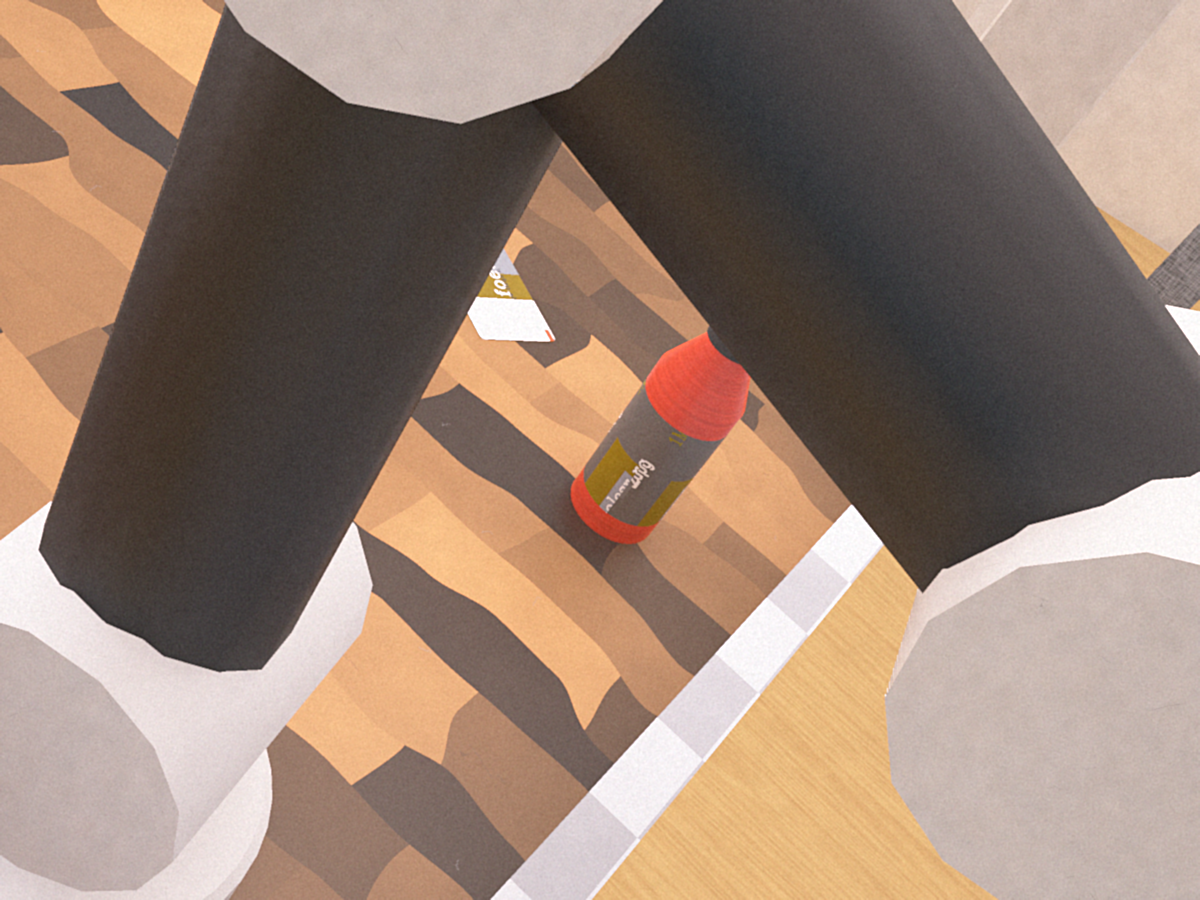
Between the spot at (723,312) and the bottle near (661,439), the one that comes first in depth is the spot at (723,312).
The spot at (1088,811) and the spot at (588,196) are 0.754 m apart.
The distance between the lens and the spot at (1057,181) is 0.282 m.
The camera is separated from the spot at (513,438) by 0.781 m.
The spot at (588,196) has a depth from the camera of 0.998 m.
